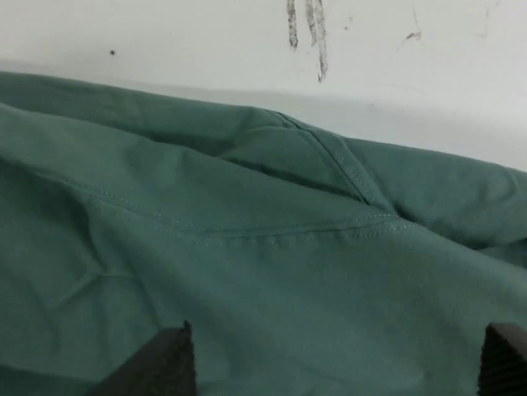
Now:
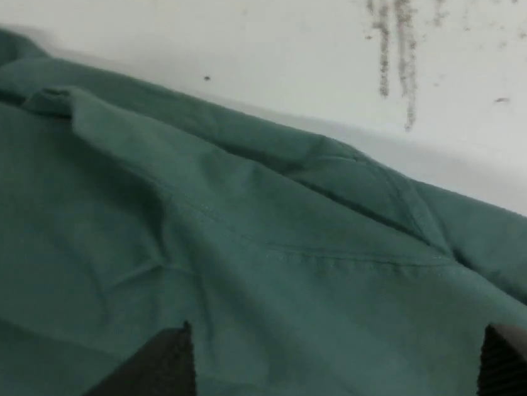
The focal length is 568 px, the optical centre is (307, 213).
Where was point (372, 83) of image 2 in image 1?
[281, 35]
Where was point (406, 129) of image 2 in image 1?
[319, 80]
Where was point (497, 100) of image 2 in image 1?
[408, 35]
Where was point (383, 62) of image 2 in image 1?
[290, 11]
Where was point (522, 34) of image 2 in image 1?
out of view
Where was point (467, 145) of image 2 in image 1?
[386, 87]
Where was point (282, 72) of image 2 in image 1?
[192, 42]
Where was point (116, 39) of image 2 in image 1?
[25, 36]
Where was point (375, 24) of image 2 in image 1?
out of view
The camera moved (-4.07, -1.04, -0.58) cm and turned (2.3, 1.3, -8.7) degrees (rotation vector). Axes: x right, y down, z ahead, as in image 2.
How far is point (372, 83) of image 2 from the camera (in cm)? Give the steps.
Match in image 1: (281, 35)
Lens distortion: small
With the camera's turn undone = (281, 35) rotated by (-2.3, -1.3, 8.7) degrees = (294, 57)
Disparity in x = 294 - 372 = -78 px
Pixels from centre = 294 - 307 = -13 px
Depth = (focal length × move right - pixels from centre × move ahead) / disparity = (568 × (-4.07) - (-13) × (-0.58)) / (-78) = (-2311.76 - 7.54) / (-78) = -2319.3 / (-78) = 29.7 cm
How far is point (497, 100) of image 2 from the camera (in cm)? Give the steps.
Match in image 1: (408, 35)
Lens distortion: small
With the camera's turn undone = (408, 35) rotated by (-2.3, -1.3, 8.7) degrees = (417, 76)
Disparity in x = 417 - 497 = -80 px
Pixels from centre = 417 - 307 = 110 px
Depth = (focal length × move right - pixels from centre × move ahead) / disparity = (568 × (-4.07) - 110 × (-0.58)) / (-80) = (-2311.76 - (-63.8)) / (-80) = -2247.96 / (-80) = 28.1 cm
